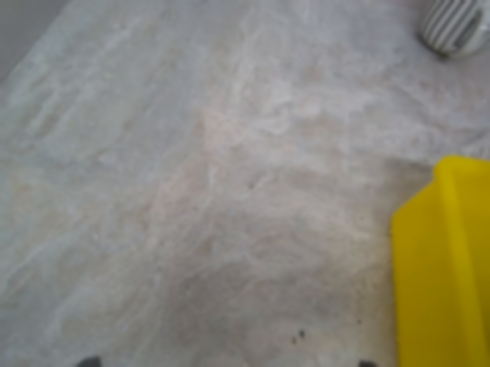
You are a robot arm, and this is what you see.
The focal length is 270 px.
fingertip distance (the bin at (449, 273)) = 15 centimetres
